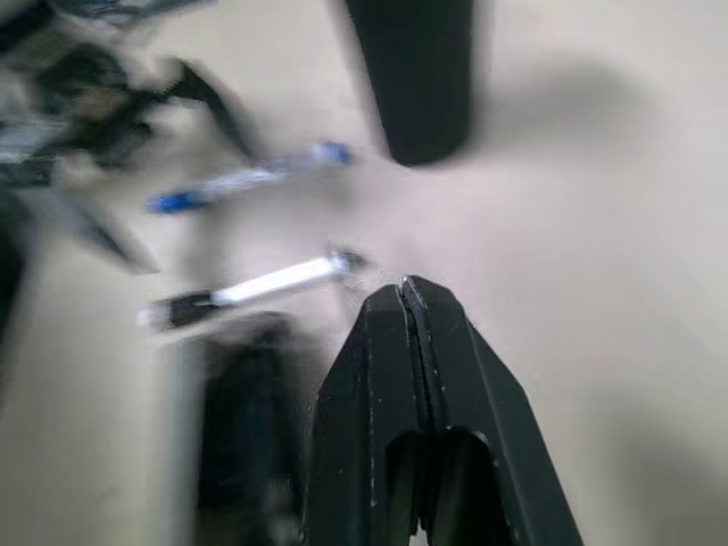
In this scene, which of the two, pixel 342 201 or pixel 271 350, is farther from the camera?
pixel 342 201

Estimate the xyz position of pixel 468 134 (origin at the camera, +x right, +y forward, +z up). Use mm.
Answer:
(65, 269, 82)

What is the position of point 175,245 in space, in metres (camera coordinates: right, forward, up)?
(-0.111, 0.273, 0.016)

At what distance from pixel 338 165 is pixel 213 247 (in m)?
0.091

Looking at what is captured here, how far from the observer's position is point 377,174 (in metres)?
0.268

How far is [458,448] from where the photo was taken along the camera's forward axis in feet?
0.194

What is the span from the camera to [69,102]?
225mm

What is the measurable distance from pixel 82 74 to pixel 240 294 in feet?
0.456

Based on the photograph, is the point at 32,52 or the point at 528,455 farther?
the point at 32,52

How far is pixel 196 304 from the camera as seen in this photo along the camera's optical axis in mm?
229

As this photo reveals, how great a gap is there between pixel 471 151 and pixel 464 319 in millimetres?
207

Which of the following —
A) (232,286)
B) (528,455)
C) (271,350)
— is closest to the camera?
(528,455)

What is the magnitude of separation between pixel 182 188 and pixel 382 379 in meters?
0.279

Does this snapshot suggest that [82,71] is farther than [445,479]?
Yes

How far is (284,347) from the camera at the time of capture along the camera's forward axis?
19.5cm

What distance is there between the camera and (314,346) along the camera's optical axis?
0.202m

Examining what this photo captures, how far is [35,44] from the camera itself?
0.214 meters

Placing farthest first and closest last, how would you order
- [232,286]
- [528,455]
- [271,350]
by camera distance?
[232,286] > [271,350] > [528,455]

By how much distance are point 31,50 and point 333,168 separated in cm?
16.2

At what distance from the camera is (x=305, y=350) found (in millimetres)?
202

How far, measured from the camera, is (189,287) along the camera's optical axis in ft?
0.808

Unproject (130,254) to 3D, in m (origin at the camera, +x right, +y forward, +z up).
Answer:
(-0.107, 0.209, 0.008)
